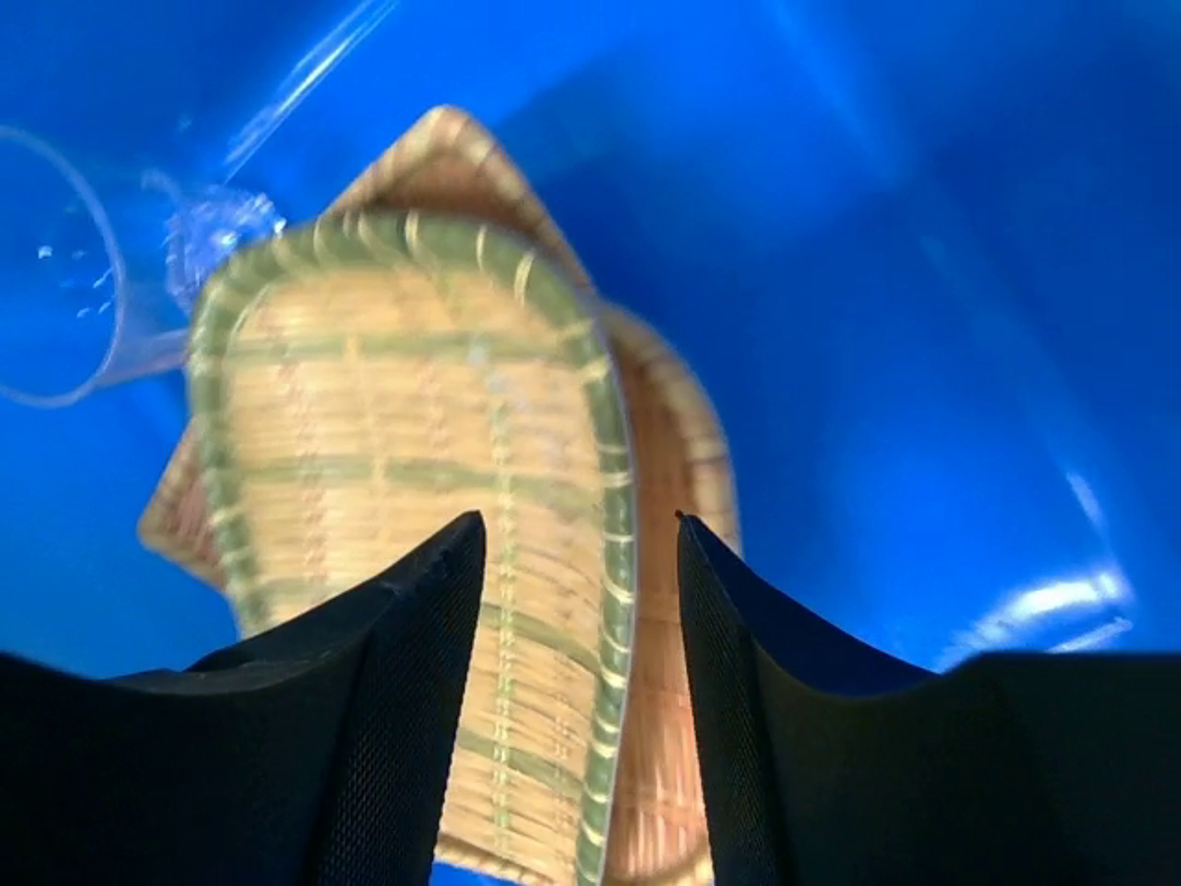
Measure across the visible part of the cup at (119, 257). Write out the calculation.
Actual size ~ 9.4 cm
Opposite edges: (81, 400), (143, 170)
Size in the image = sqrt((143 - 81)**2 + (400 - 170)**2) = 238 px
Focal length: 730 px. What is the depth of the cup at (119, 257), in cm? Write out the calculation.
Distance = focal length * actual size / size in the image = 730 * 9.4 / 238 = 28.8 cm
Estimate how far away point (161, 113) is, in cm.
25.9
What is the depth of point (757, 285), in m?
0.246
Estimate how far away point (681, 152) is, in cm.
24.2
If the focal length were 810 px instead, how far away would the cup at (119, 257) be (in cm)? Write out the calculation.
Distance = focal length * actual size / size in the image = 810 * 9.4 / 238 = 32.0 cm
